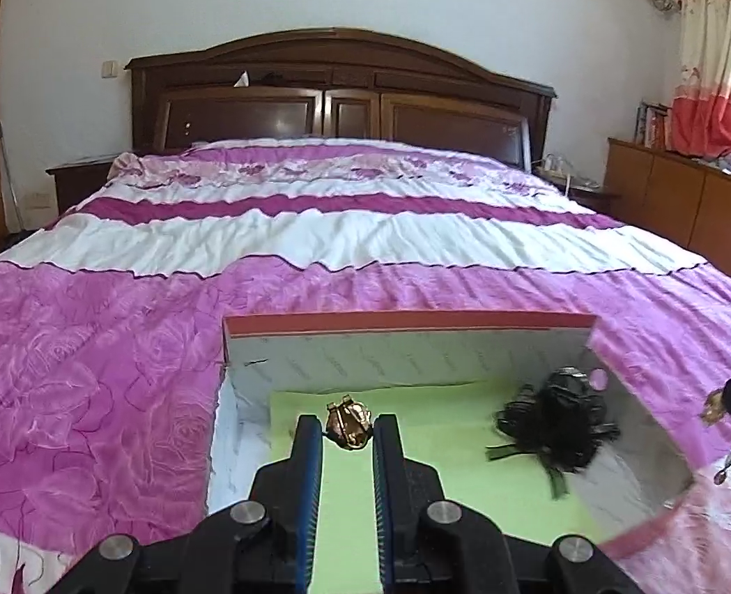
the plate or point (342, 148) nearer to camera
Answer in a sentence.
I'd need a view that shows the plate, and this one doesn't.
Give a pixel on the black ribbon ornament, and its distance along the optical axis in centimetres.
(557, 429), 26cm
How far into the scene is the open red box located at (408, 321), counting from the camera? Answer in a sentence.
Its depth is about 27cm.
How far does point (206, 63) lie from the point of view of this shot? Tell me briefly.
Roughly 163cm.
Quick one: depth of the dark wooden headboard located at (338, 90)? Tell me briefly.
Approximately 175cm.
